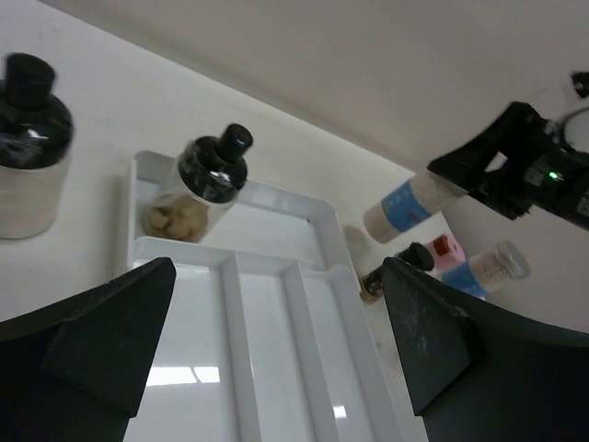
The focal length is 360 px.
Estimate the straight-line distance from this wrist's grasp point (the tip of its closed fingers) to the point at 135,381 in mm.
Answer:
66

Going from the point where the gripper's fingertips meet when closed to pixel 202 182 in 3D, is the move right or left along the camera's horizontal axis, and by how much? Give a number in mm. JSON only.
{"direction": "left", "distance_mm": 64}

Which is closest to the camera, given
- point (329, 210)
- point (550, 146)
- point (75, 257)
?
point (75, 257)

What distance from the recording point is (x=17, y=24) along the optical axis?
40.4 centimetres

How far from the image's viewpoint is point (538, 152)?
352 mm

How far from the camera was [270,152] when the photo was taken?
0.557 m

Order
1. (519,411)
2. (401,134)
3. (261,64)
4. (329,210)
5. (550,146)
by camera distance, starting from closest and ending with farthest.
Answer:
(519,411) < (550,146) < (329,210) < (261,64) < (401,134)

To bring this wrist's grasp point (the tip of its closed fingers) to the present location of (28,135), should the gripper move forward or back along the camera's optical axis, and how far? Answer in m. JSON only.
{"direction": "forward", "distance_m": 0.065}

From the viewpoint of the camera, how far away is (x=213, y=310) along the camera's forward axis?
0.346m

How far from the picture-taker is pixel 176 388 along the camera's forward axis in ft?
0.948

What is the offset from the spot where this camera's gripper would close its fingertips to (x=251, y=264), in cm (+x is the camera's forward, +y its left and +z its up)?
(23.5, 3.4, -2.5)

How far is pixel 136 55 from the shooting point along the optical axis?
497 mm

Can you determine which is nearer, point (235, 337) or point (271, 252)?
point (235, 337)

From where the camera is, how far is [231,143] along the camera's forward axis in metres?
0.281

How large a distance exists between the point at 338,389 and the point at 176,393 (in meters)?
0.177

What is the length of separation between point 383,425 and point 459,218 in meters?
0.626

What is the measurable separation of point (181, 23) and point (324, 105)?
0.290 meters

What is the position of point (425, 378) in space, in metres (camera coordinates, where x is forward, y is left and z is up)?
(0.103, -0.040, -0.044)

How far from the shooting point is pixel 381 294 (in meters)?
0.482

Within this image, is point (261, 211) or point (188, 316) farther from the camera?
point (261, 211)

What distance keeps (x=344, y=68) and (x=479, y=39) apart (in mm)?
239

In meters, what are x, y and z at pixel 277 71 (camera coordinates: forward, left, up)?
(0.614, 0.018, 0.266)

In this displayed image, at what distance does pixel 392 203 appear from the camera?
499 millimetres

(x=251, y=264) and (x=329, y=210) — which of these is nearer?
(x=251, y=264)

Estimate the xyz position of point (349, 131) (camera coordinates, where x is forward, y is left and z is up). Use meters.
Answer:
(0.756, -0.130, 0.200)

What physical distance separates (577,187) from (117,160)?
0.447 m

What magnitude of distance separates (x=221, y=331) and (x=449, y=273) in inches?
15.32
